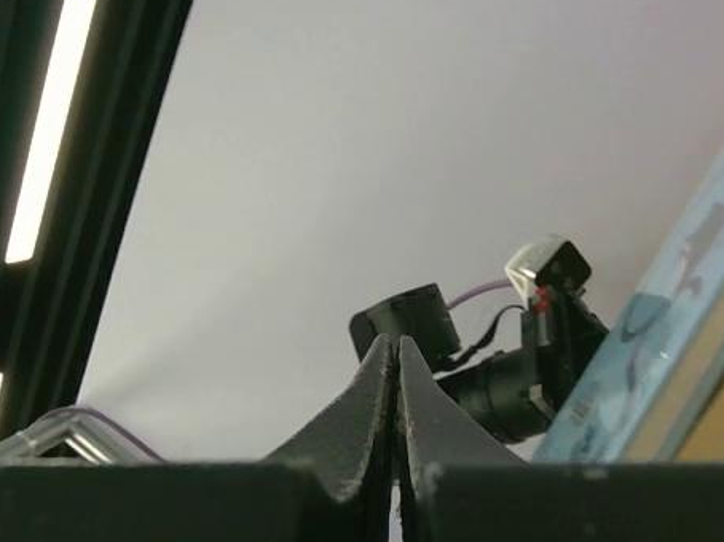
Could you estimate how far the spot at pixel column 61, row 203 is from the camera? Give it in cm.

Approx. 216.7 cm.

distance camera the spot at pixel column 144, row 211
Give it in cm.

Approx. 77.9 cm.

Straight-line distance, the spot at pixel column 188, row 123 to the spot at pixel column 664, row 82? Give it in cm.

Approx. 49.5 cm.

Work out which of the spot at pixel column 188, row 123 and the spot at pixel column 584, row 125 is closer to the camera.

The spot at pixel column 584, row 125.

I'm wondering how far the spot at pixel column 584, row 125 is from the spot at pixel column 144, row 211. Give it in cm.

Approx. 52.5 cm.

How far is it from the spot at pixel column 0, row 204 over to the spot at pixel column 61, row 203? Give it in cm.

Approx. 21.8 cm.

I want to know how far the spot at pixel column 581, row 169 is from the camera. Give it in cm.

Approx. 54.5 cm.

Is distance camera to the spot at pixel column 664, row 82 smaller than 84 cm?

Yes.

